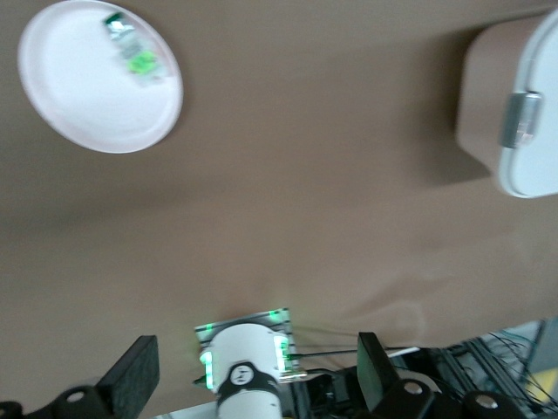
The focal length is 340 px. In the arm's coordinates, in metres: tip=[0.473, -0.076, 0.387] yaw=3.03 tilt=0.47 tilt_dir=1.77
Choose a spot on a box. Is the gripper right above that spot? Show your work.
Box: at (532, 113)
Going straight down, the gripper lands at: (231, 121)
Error right in the image ≈ 0.350 m
Error up in the image ≈ 0.030 m
Image right, in the arm's axes = (cos(yaw), sin(yaw)) = (cos(3.03), sin(3.03)) = (-0.994, 0.111)
Image up, in the arm's axes = (-sin(yaw), cos(yaw)) = (-0.111, -0.994)
Move = error right × image right + error up × image up = 0.350 × (-0.994, 0.111) + 0.030 × (-0.111, -0.994) = (-0.351, 0.009) m
New position = tip + move = (0.473, -0.076) + (-0.351, 0.009) = (0.122, -0.067) m
Distance to move = √((-0.351)² + 0.009²) = 0.351 m
Lined up (within 0.02 m)? 0.351 ≥ 0.02, so no
